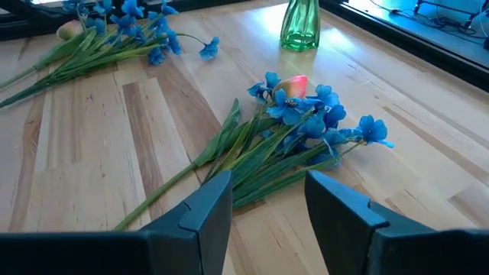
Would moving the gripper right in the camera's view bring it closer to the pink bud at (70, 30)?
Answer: no
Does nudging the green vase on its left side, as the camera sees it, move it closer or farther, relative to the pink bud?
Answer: farther
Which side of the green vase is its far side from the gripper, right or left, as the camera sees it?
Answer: right
